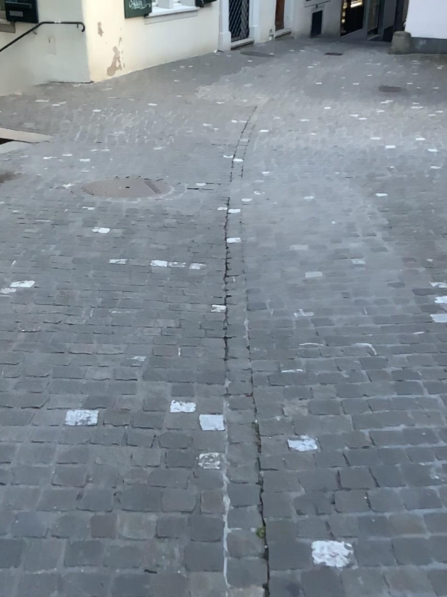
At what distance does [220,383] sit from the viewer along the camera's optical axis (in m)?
2.78

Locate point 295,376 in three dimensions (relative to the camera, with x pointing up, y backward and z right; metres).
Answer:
(-0.30, -2.84, 0.28)

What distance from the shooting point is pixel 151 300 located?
3548mm

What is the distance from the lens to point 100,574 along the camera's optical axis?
5.98 feet

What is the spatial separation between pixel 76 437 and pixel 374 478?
94 cm

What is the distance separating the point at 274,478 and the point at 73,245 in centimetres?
247

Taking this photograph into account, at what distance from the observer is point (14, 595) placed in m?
1.75

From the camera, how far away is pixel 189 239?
453 cm

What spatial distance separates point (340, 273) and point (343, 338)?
843 mm

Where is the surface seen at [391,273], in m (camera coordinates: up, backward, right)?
(0.13, -3.92, 0.91)

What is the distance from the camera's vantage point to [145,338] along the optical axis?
314 cm

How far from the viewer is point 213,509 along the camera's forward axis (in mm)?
2079

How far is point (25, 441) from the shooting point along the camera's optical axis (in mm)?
2345

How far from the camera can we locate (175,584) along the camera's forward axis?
1.81 metres

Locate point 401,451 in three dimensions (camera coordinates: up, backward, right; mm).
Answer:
(-480, -2322, 561)

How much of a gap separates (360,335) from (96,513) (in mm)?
1547
